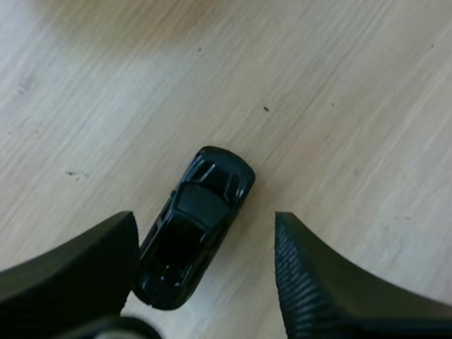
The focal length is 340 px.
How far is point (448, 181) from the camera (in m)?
0.144
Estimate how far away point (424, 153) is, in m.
0.146
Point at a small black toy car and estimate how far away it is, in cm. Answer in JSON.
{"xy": [182, 243], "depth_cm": 13.0}
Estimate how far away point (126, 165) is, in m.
0.153
